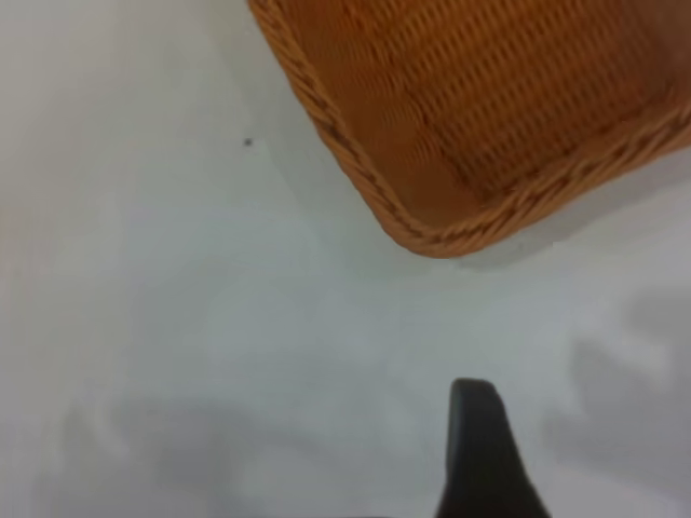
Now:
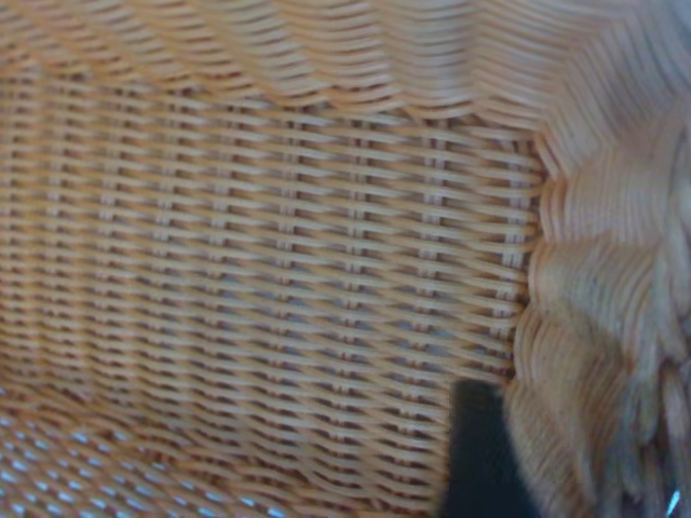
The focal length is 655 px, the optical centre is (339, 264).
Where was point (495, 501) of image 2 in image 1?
on the gripper
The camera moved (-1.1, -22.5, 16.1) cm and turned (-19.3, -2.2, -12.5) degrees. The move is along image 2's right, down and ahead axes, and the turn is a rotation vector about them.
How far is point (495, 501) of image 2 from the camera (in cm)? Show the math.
Same point in image 1: it moves with the camera, so can't triangulate
Depth ≈ 8.6 cm
